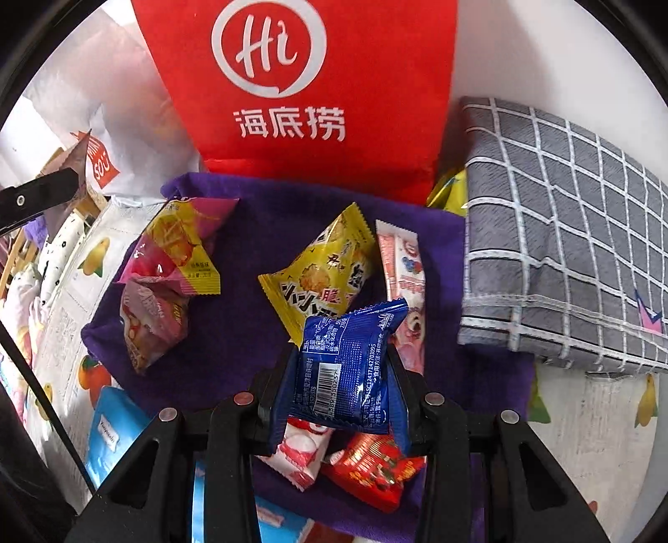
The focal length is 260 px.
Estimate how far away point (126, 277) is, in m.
0.164
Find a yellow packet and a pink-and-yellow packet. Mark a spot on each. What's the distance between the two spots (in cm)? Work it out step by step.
Yellow packet: pixel (321, 272), depth ≈ 14.1 cm
Pink-and-yellow packet: pixel (179, 247), depth ≈ 17.4 cm
Gap in the image plane ≈ 11.9 cm
Depth gap = 17.4 − 14.1 = 3.3 cm
Total distance = √(gap in the image plane² + depth gap²) = √(11.9² + 3.3²) = 12.3 cm
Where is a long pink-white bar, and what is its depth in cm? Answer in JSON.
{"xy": [403, 284], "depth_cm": 15.0}
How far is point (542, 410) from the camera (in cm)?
12.8
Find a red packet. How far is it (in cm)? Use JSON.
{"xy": [371, 468], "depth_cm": 11.1}
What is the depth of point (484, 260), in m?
0.136
